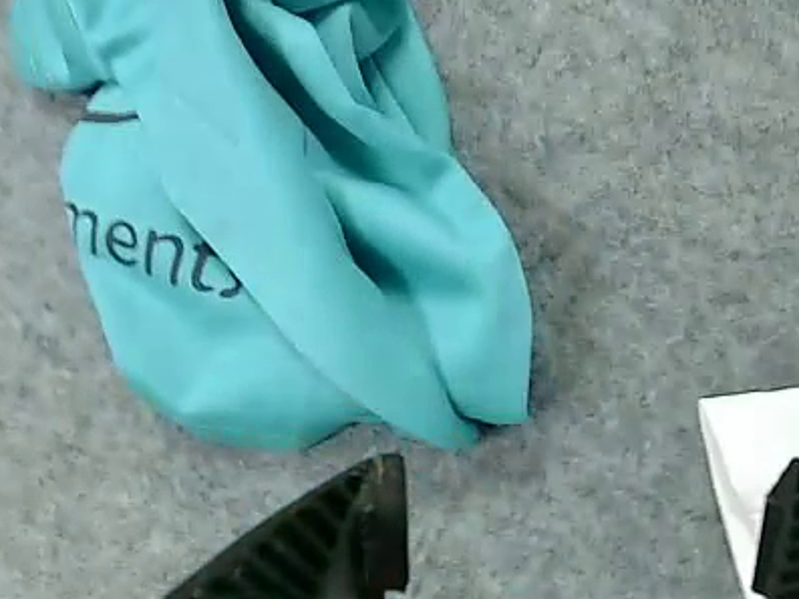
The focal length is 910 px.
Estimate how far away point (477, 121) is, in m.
0.287
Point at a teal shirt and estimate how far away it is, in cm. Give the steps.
Pixel: (284, 165)
Edges: (68, 211), (442, 90)
Apparent size = √((442 - 68)² + (211 - 90)²) = 393 px
Physical size ≈ 11.6 cm
Depth = focal length · physical size / apparent size = 910 · 11.6 / 393 = 26.9 cm
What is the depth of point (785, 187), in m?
0.278
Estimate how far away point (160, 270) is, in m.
0.258
